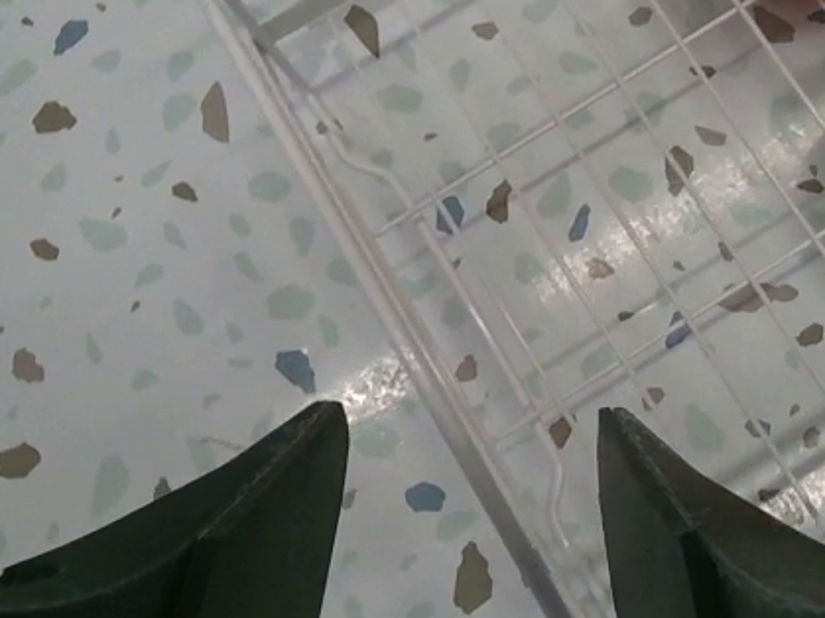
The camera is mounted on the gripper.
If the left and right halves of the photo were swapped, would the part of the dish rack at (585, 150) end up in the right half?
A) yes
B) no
B
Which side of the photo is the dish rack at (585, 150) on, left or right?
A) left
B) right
B
